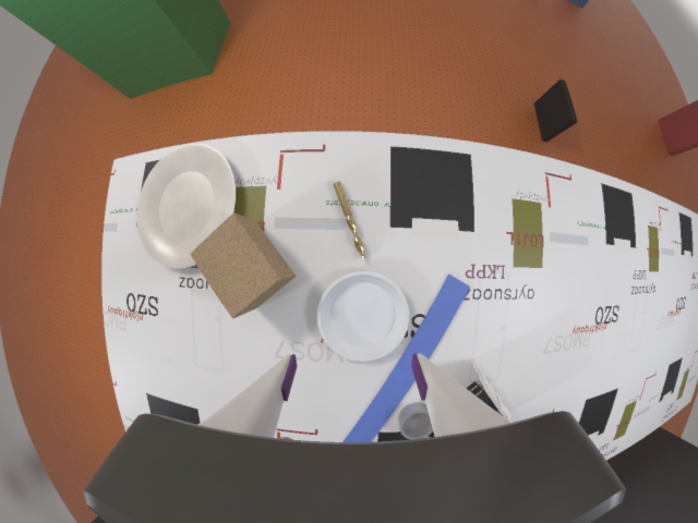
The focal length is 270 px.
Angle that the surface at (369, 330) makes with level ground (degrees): 0
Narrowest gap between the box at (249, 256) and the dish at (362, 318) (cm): 3.8
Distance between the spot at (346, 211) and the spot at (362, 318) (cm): 12.4
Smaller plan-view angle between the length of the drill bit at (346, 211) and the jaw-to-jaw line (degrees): 71
